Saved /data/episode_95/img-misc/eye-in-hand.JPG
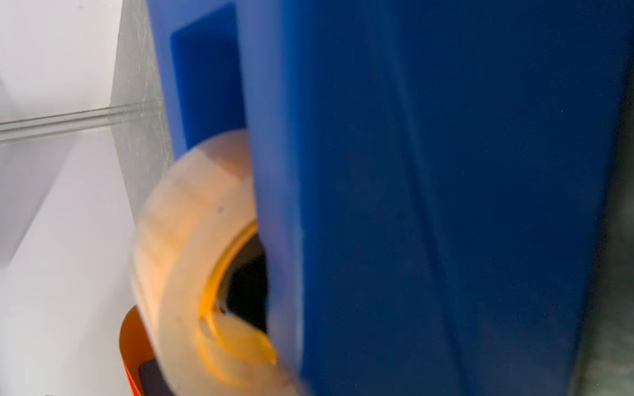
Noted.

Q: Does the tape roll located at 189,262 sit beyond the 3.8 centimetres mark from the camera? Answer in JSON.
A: {"result": true}
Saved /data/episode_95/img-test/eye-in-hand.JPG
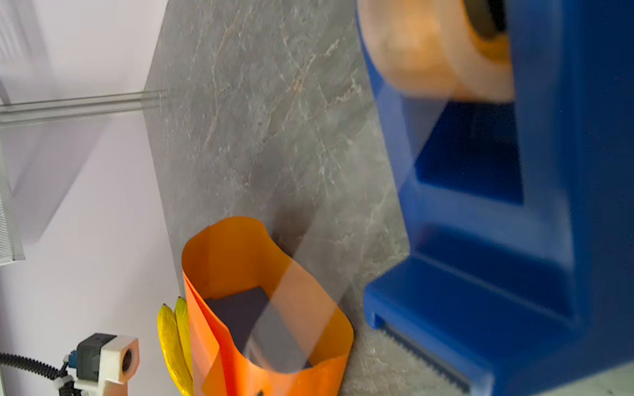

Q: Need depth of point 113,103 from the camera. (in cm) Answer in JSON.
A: {"result_cm": 78.2}
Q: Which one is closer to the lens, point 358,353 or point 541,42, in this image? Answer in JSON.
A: {"result": "point 541,42"}
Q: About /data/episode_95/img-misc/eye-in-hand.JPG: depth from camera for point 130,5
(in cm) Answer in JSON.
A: {"result_cm": 36.2}
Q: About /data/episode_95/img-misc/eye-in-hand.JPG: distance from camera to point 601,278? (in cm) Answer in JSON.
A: {"result_cm": 8.6}
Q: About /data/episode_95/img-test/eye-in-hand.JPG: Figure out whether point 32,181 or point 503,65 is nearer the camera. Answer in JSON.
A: {"result": "point 503,65"}
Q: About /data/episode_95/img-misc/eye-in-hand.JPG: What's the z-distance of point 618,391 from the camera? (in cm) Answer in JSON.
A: {"result_cm": 8.8}
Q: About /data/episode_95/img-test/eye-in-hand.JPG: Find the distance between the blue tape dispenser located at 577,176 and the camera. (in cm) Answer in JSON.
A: {"result_cm": 8.3}
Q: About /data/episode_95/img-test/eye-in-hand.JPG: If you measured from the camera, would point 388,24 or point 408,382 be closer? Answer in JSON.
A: {"result": "point 388,24"}
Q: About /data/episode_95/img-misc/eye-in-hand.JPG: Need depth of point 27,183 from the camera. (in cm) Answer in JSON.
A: {"result_cm": 70.3}
